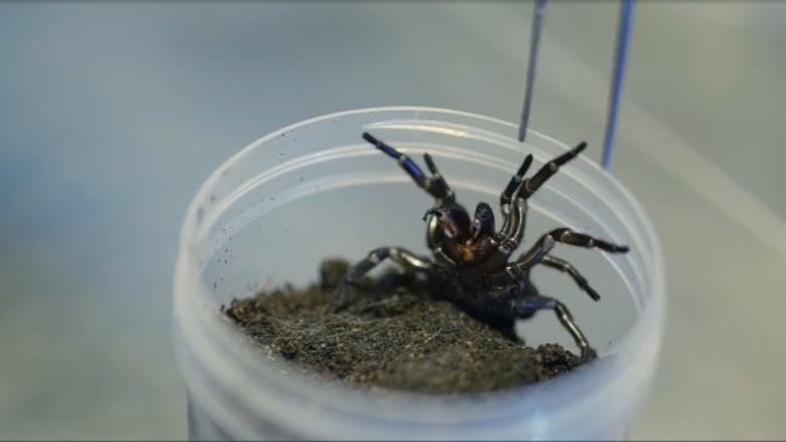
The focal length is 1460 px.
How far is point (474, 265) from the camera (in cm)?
21.5
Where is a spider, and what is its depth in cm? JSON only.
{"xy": [484, 251], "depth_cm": 21.2}
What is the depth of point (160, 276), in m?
0.27
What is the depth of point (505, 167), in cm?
21.5
